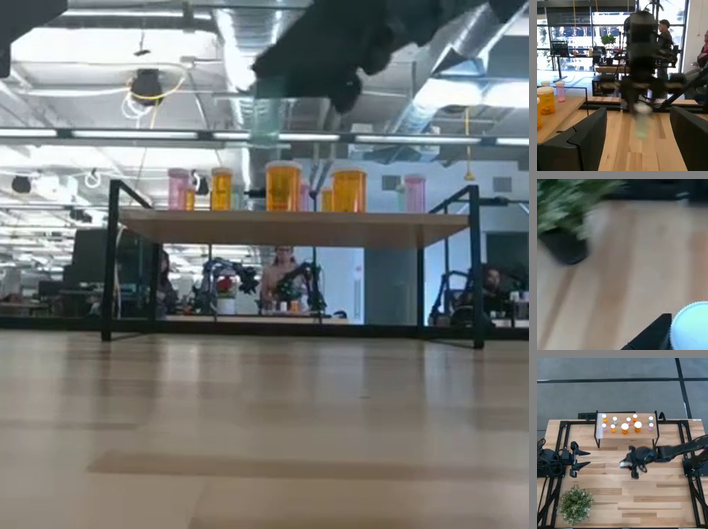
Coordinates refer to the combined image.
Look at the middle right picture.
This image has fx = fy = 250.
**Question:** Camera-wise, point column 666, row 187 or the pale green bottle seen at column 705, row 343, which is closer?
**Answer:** The pale green bottle seen at column 705, row 343

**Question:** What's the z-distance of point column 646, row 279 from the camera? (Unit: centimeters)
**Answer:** 39 centimeters

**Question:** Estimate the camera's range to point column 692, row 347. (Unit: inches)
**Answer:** 3 inches

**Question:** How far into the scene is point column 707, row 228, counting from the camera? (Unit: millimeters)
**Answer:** 441 millimeters

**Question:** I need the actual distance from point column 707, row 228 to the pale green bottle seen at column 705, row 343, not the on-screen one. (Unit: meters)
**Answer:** 0.39 meters

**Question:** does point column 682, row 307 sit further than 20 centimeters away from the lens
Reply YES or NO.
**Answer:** YES

